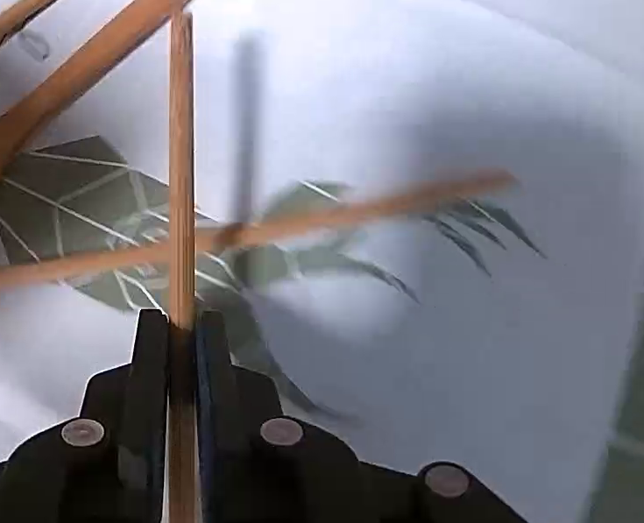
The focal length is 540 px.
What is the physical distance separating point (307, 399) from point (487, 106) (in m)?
0.11

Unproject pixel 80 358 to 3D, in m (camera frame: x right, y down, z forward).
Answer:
(-0.063, 0.028, 0.133)

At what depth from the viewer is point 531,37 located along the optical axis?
176 millimetres

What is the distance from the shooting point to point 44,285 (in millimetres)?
136

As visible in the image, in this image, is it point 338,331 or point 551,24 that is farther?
point 551,24

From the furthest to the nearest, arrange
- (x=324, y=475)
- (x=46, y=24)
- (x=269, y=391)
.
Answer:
(x=46, y=24) > (x=269, y=391) > (x=324, y=475)

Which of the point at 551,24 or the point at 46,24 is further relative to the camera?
the point at 551,24

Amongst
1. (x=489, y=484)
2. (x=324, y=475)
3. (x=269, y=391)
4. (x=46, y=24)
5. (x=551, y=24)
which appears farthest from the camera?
(x=551, y=24)

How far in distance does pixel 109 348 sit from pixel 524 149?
0.452ft

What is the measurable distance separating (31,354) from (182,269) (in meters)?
0.05

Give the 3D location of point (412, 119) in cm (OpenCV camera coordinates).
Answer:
(2.9, -4.2, 16.2)

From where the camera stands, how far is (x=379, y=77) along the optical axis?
0.16m

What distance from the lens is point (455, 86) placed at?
0.17 metres

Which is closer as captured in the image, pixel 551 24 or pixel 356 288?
pixel 356 288

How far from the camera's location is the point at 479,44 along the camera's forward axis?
0.17 metres

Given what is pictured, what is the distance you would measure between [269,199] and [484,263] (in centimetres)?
6.5

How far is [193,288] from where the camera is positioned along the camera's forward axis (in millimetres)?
129

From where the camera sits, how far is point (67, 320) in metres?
0.14

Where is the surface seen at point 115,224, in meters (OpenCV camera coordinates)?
(-0.058, -0.010, 0.144)

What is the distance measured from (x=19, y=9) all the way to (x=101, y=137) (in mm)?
69

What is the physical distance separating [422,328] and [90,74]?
0.13 m

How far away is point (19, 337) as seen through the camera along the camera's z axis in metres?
0.13

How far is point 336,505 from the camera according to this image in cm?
6.9
